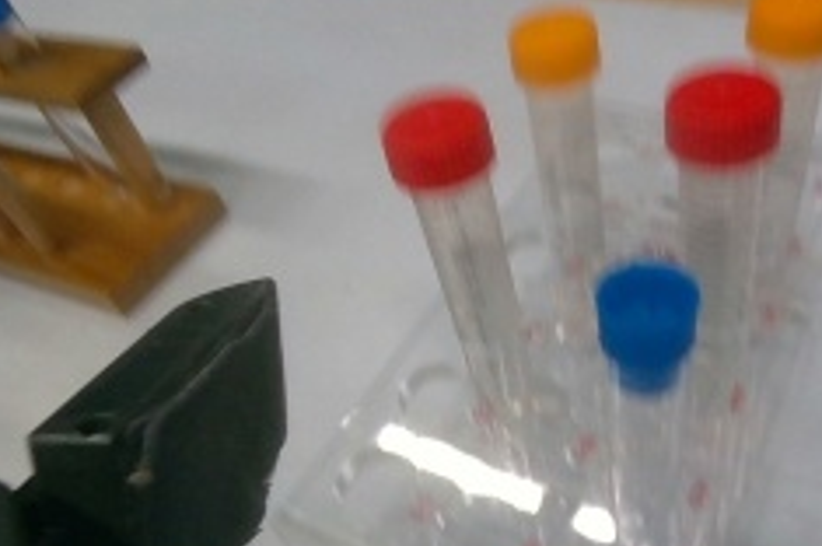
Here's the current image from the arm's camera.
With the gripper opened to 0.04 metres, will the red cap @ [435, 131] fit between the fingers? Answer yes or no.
Yes

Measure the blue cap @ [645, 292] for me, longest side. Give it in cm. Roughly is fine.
2 centimetres

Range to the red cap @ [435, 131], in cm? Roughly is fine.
14 centimetres

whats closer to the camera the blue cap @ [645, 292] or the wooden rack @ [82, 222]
The blue cap

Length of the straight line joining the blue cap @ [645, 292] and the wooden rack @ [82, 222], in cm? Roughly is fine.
30 centimetres

